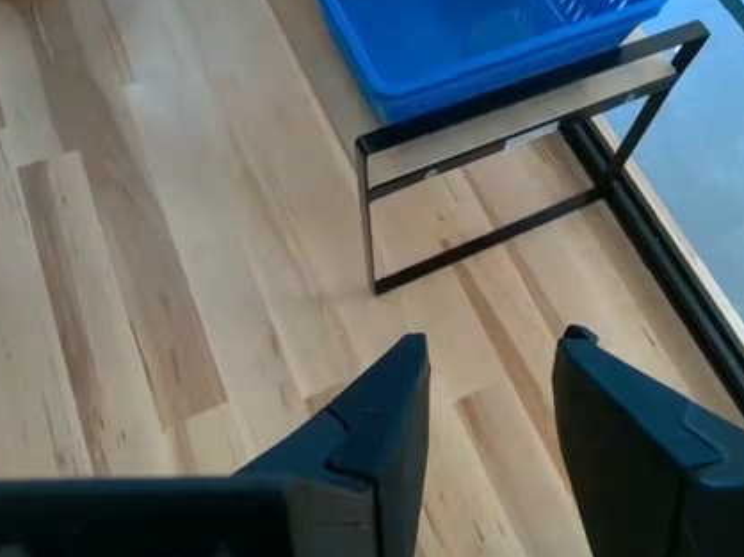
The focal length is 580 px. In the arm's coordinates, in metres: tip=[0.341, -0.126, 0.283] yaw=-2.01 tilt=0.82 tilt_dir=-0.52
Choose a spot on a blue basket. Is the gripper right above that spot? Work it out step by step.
Blue basket: at (461, 13)
Going straight down, the gripper lands at: (422, 485)
Gap right in the image ~ 0.009 m
Gap up in the image ~ 0.237 m
Image right, in the arm's axes = (cos(yaw), sin(yaw)) = (cos(-2.01), sin(-2.01)) = (-0.425, -0.905)
Image up, in the arm's axes = (-sin(yaw), cos(yaw)) = (0.905, -0.425)
Move = gap right * image right + gap up * image up = 0.009 * (-0.425, -0.905) + 0.237 * (0.905, -0.425) = (0.211, -0.109) m
New position = tip + move = (0.341, -0.126) + (0.211, -0.109) = (0.552, -0.235) m
Length of the move = sqrt(0.211**2 + (-0.109)**2) = 0.237 m
Lined up (within 0.02 m)? 0.237 >= 0.02, so no
